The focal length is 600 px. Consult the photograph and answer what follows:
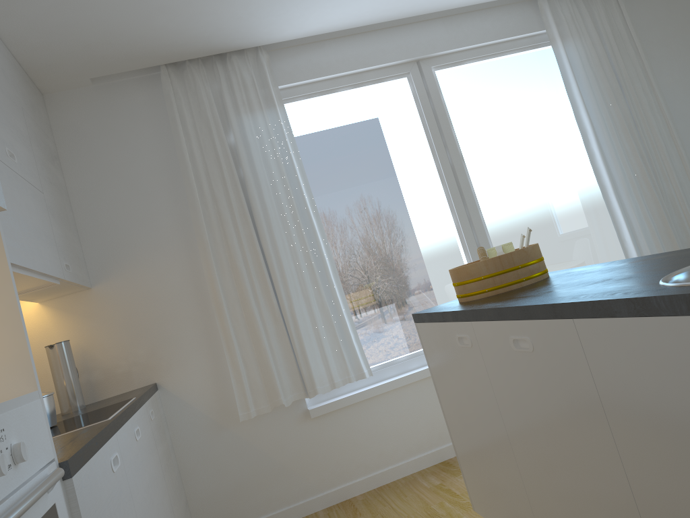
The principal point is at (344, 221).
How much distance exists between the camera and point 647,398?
124cm

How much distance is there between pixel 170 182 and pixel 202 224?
0.33 meters

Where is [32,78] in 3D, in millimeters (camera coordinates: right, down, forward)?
(-1684, -767, 3208)

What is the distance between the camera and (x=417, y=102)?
400cm

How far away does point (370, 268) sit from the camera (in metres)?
3.74

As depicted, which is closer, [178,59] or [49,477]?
[49,477]

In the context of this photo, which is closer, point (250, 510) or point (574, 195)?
point (250, 510)

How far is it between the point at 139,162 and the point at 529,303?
8.44ft

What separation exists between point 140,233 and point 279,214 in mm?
800

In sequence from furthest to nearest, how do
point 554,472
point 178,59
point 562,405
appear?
1. point 178,59
2. point 554,472
3. point 562,405

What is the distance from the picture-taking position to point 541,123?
165 inches

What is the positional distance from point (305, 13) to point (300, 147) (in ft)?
2.68

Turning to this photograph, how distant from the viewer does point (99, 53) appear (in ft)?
10.4

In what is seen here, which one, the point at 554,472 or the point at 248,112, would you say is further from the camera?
the point at 248,112

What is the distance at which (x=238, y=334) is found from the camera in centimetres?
336

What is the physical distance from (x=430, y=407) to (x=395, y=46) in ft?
7.57

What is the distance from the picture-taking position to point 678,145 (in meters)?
4.19

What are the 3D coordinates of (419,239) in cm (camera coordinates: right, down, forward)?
(48, 11, 385)

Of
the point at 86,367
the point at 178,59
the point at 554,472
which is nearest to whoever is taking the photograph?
the point at 554,472

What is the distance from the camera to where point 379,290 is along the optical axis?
3.73 m

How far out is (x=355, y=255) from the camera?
374 centimetres

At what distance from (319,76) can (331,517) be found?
2.58 meters

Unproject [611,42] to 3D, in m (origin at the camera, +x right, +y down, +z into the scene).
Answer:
(1.89, -1.27, 4.23)
